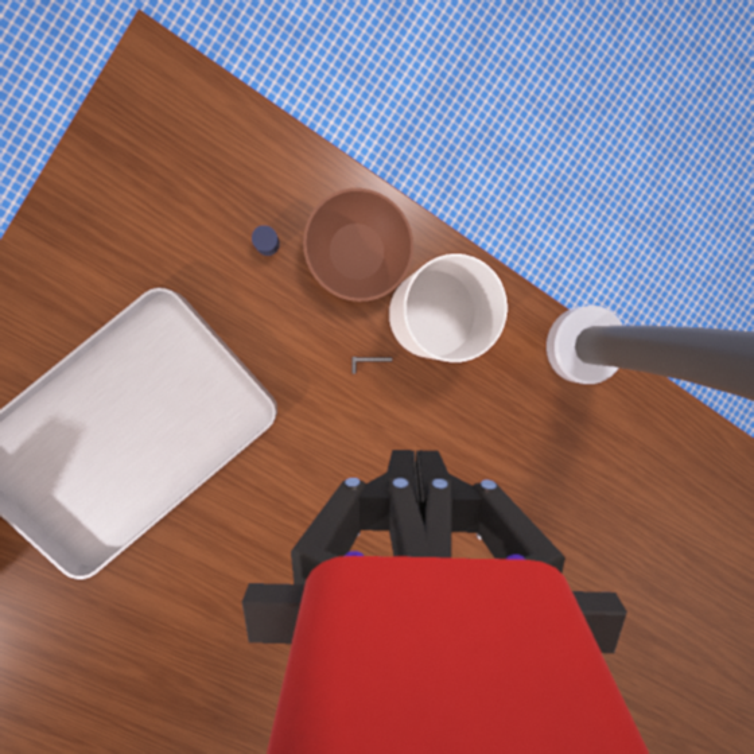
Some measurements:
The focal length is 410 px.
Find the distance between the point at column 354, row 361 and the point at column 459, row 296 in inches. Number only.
5.4
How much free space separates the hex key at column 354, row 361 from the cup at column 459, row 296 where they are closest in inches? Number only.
0.7
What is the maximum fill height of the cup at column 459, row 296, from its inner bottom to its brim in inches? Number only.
3.1
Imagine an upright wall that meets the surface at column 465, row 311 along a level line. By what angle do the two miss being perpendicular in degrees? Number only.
0
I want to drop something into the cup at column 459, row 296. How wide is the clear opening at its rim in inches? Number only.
3.8
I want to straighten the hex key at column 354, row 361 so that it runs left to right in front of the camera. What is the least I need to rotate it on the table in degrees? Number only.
0
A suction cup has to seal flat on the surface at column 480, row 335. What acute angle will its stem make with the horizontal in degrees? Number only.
0
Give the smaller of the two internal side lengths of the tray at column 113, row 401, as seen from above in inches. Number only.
6.8
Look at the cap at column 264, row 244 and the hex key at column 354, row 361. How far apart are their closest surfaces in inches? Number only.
5.3
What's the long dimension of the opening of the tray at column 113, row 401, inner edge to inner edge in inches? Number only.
10.4
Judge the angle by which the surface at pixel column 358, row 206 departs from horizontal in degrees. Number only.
52
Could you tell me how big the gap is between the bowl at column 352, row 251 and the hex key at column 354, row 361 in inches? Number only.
2.5
